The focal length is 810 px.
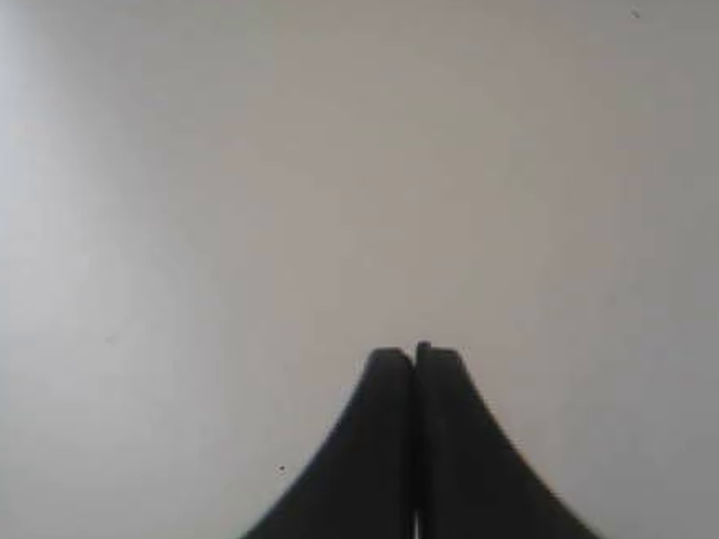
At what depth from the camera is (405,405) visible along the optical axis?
3.89 inches

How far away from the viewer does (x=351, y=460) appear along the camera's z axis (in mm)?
88

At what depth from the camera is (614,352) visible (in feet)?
0.853

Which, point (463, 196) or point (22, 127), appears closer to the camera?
point (463, 196)

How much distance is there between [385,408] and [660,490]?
161 millimetres

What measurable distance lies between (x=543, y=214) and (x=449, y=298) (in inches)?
2.08

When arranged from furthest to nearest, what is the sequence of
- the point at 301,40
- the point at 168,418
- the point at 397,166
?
the point at 301,40
the point at 397,166
the point at 168,418

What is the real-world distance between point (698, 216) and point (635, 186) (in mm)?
26

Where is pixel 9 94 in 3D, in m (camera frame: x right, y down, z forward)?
(-0.170, -0.086, 0.399)

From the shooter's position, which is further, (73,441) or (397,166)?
(397,166)

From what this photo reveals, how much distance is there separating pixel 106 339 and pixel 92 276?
0.032 m

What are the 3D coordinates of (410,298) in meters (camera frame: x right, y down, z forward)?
(0.018, 0.010, 0.284)

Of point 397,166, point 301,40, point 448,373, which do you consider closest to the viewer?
point 448,373

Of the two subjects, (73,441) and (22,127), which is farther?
(22,127)

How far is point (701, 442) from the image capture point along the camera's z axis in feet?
0.777

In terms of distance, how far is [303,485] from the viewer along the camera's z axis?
0.085 metres

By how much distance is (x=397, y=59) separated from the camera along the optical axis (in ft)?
1.246

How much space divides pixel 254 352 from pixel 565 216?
0.124 meters

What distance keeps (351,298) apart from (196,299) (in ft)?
0.186

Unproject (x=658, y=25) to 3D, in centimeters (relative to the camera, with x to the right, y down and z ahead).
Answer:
(14.3, -11.6, 37.3)

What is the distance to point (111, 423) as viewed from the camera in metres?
0.270

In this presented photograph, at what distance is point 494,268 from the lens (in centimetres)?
28.8

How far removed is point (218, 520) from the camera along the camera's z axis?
24.3 centimetres
